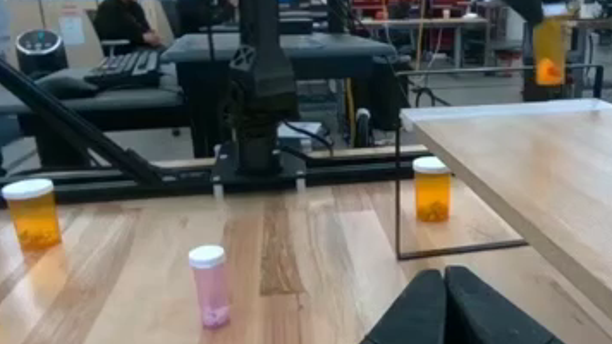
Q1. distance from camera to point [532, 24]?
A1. 0.435 m

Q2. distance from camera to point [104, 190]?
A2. 0.774 m

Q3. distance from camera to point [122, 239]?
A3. 0.634 m

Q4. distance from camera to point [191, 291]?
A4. 0.508 m

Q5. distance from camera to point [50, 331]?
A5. 0.469 m

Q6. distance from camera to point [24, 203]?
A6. 0.620 m

